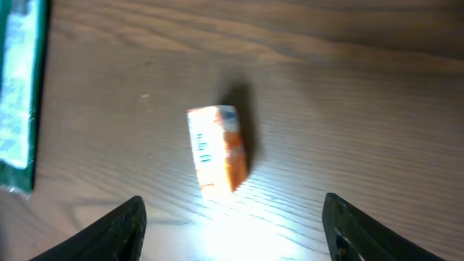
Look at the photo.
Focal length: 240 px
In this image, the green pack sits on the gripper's left.
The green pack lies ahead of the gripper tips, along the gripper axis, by 24.7 cm.
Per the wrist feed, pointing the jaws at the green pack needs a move up.
